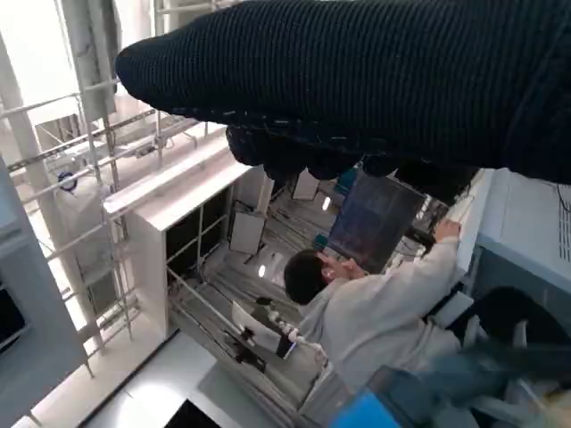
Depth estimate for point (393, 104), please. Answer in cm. Looks like 6.1 cm.
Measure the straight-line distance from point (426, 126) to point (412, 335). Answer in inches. The distance is about 42.8 in.
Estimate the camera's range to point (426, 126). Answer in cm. Point (426, 126) sits about 6.1 cm away.
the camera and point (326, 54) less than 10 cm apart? Yes
